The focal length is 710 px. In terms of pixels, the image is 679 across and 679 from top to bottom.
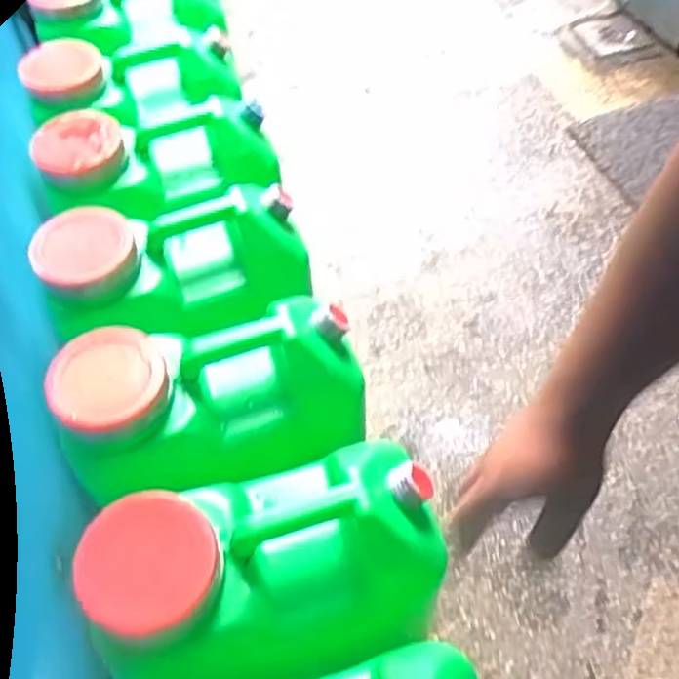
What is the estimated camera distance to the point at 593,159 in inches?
58.11

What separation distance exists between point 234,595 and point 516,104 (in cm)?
132.7

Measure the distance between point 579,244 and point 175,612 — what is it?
1057 millimetres

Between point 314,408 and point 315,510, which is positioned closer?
point 315,510

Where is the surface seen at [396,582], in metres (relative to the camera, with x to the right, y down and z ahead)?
(0.050, 0.215, 0.631)

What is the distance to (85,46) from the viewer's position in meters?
1.079

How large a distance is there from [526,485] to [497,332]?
0.786 m

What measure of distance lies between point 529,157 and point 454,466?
75.6 centimetres

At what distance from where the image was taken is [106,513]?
61.5 cm

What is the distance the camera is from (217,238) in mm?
889

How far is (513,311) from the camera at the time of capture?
1.266 m

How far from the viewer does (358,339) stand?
1294mm

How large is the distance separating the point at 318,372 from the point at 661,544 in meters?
0.601

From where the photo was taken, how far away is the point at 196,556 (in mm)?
599

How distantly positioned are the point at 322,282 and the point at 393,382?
28.3cm

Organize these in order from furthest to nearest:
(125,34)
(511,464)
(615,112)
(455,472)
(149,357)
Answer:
(615,112) → (125,34) → (455,472) → (149,357) → (511,464)

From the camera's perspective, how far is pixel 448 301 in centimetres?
129.0

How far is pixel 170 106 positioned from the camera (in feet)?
3.980

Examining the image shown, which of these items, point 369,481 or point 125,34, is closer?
point 369,481

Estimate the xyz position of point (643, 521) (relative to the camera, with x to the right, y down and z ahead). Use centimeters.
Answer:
(43.8, 26.2, 102.8)

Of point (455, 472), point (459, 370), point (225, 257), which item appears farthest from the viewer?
point (459, 370)

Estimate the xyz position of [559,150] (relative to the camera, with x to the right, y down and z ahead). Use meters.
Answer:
(0.468, -0.402, 1.517)

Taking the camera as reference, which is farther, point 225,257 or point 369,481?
point 225,257
